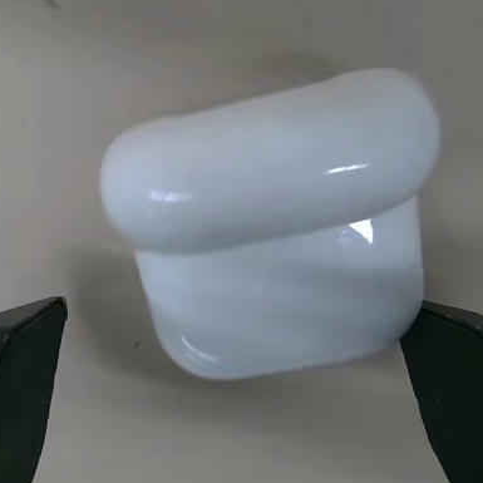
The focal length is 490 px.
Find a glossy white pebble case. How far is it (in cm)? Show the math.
Pixel: (266, 212)
Opposite edges: (140, 267), (415, 200)
Size in the image = sqrt((415 - 140)**2 + (267 - 200)**2) = 283 px
Physical size ~ 4.7 cm
Distance from the camera = focal length * physical size / size in the image = 490 * 4.7 / 283 = 8.1 cm
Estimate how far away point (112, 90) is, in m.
0.092
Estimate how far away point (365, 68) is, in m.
0.086
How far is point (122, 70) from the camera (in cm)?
9.0
